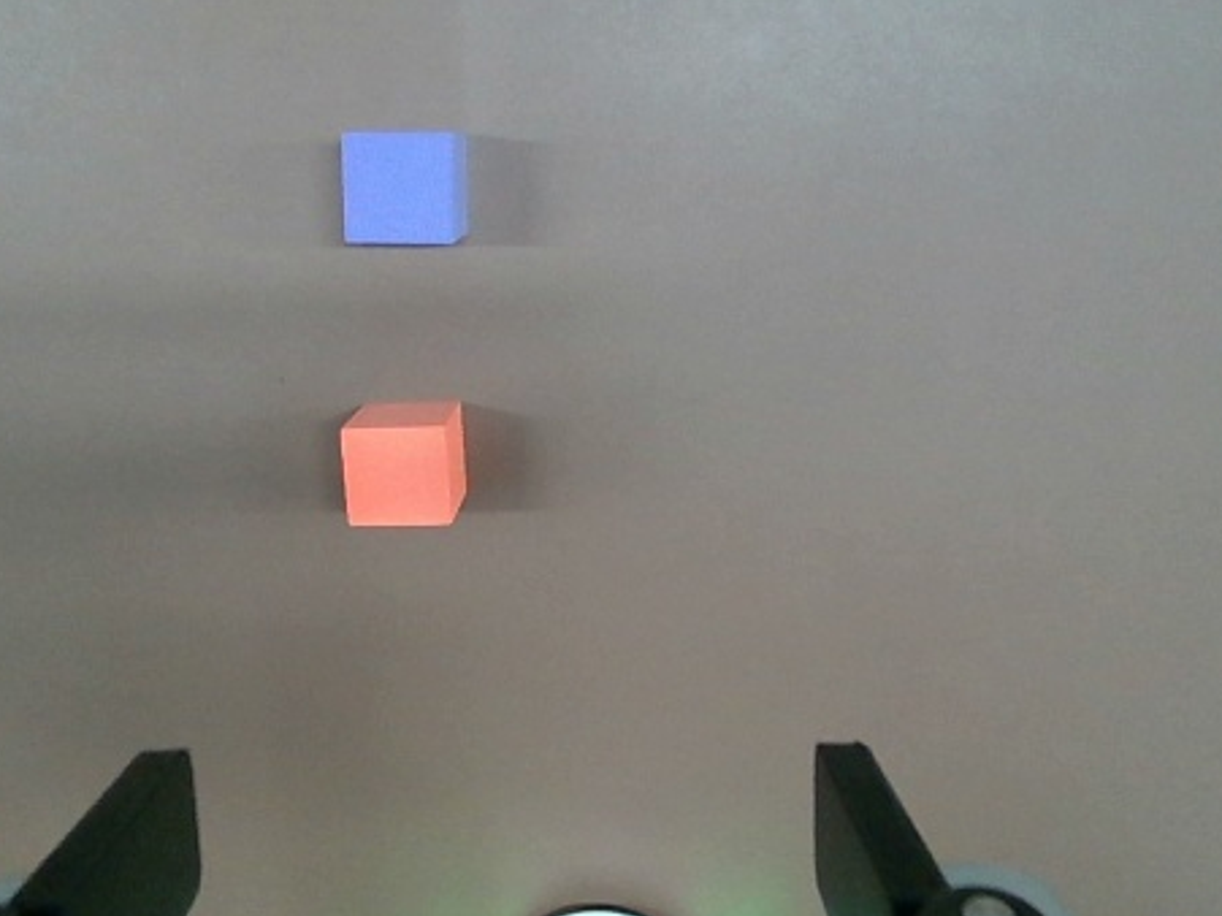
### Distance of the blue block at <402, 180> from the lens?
570 millimeters

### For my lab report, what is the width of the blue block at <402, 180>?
66 millimeters

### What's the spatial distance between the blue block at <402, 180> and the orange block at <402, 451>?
154 millimeters

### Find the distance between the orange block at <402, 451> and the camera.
604 millimeters

